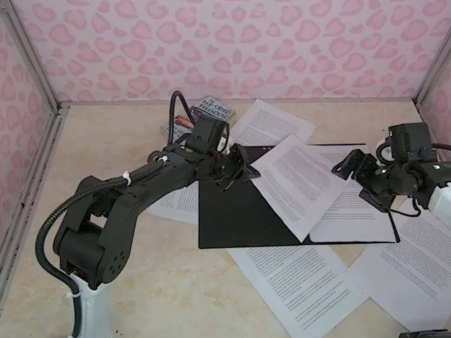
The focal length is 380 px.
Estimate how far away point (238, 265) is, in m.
0.892
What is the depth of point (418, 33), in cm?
108.5
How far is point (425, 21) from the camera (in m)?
1.056
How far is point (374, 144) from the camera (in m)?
1.138
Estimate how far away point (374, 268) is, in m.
0.893
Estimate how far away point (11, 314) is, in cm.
83.7
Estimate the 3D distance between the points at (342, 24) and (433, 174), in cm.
60.7
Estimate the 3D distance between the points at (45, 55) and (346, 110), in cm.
93.2
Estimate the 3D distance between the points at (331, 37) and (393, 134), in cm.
49.1
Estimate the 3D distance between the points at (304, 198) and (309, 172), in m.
0.109
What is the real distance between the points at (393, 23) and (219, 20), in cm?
48.6
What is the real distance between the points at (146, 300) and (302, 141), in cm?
60.9
